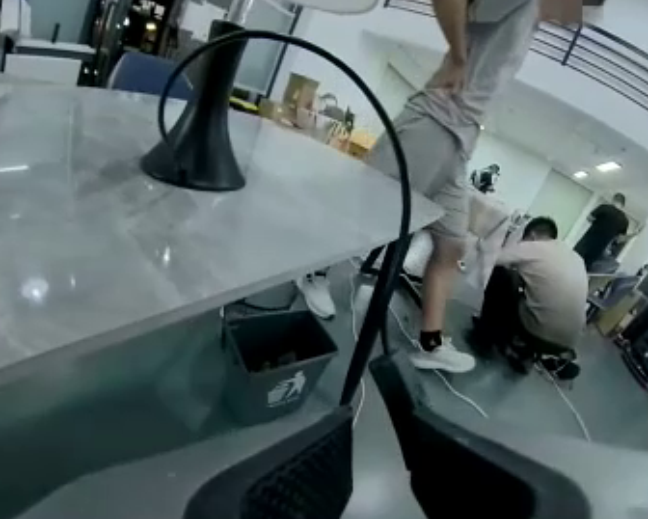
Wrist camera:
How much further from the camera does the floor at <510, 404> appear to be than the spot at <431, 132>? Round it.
About 11 inches.
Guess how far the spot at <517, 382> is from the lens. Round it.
About 50 inches.
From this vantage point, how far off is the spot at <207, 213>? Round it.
About 8 inches.
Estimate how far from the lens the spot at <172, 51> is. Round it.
About 109 inches.
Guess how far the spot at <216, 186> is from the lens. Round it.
About 10 inches.
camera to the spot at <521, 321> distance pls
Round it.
About 50 inches.
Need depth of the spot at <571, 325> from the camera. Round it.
About 45 inches.
